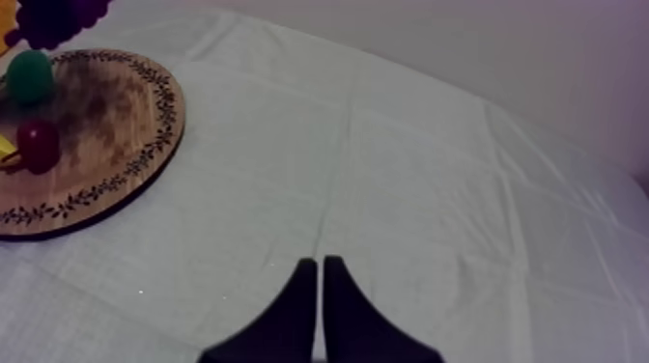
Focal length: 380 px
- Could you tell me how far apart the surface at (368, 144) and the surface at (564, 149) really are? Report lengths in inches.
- 15.9 inches
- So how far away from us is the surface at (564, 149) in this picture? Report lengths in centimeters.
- 58.5 centimeters
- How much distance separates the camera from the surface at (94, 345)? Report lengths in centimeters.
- 20.7 centimeters
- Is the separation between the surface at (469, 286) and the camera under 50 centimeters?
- yep
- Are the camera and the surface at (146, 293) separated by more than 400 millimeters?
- nope
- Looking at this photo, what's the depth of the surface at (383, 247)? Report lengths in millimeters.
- 333 millimeters
